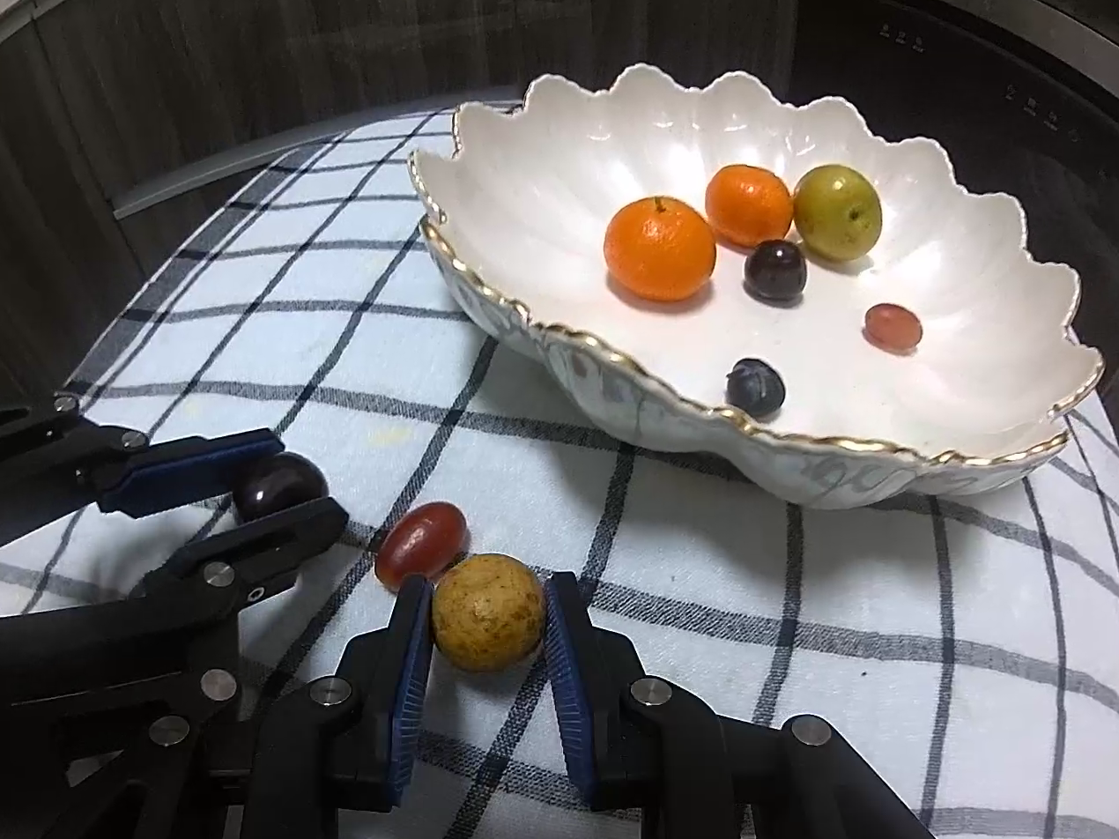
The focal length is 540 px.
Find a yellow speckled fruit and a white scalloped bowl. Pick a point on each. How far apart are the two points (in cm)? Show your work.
Yellow speckled fruit: pixel (486, 608), depth ≈ 10.4 cm
White scalloped bowl: pixel (843, 457), depth ≈ 8.8 cm
Gap across the image ≈ 7.5 cm
Depth gap = 10.4 − 8.8 = 1.6 cm
Total distance = √(gap across the image² + depth gap²) = √(7.5² + 1.6²) = 7.7 cm
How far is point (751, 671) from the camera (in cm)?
12.3
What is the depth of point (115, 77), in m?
0.440
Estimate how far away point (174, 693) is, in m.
0.079
